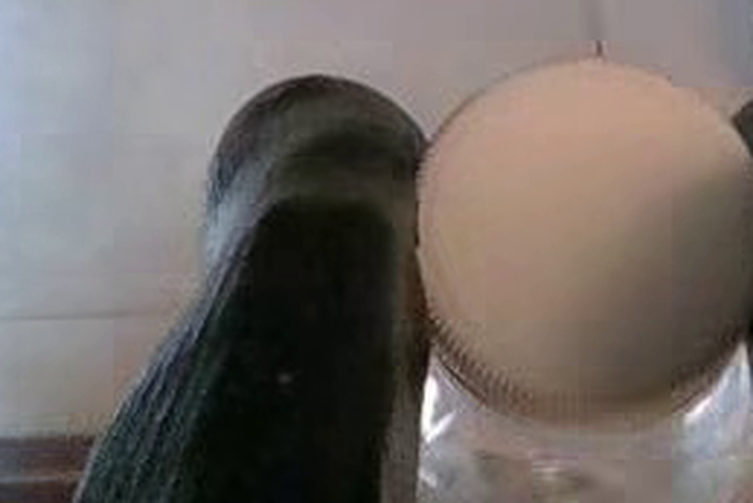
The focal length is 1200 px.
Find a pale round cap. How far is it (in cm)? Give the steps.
Pixel: (591, 196)
Opposite edges: (591, 62), (591, 411)
Apparent size = 411 - 62 = 349 px
True size ≈ 2.6 cm
Depth = focal length * true size / apparent size = 1200 * 2.6 / 349 = 8.9 cm
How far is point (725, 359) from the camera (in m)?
0.085
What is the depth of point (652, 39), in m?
0.620
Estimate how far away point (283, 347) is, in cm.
6.5
